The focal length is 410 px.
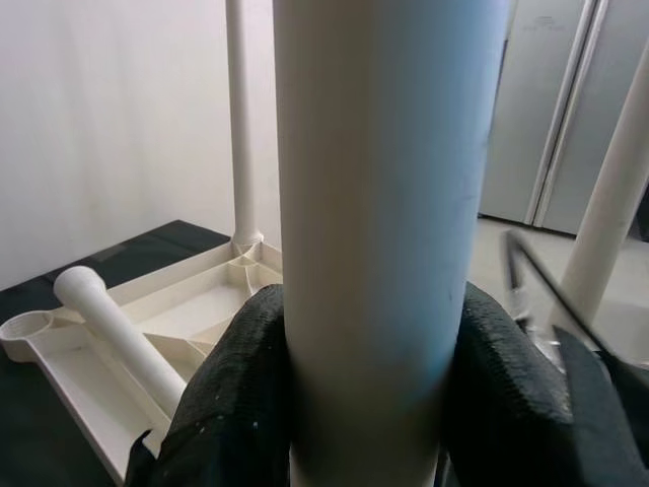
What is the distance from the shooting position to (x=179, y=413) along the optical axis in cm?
6.1

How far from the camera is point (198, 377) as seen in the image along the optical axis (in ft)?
0.21

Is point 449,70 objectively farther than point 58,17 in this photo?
No

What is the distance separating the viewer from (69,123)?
0.65 m

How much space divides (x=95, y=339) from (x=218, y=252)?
0.792ft

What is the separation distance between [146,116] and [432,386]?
81.3 centimetres

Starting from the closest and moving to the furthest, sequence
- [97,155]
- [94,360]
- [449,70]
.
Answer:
[449,70] → [94,360] → [97,155]

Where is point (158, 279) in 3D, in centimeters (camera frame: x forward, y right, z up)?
(61.6, -24.9, -5.7)

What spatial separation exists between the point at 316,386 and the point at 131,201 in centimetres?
80.8

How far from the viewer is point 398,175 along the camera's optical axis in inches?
2.10

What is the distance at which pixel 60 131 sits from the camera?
644 mm

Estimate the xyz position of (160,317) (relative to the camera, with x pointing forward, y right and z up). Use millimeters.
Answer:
(575, -230, -106)

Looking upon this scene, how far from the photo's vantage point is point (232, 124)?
637 mm

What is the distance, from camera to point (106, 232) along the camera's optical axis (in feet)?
2.48

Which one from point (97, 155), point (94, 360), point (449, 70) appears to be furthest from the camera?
point (97, 155)

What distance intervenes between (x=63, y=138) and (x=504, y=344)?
75.6 cm

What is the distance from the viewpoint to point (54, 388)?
0.45 meters

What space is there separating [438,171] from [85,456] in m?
0.47

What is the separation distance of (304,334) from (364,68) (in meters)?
0.04

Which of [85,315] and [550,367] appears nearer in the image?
[550,367]

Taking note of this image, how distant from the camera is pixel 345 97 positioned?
5.2 centimetres

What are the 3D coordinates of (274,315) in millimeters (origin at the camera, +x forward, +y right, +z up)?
(74, -9, -13)
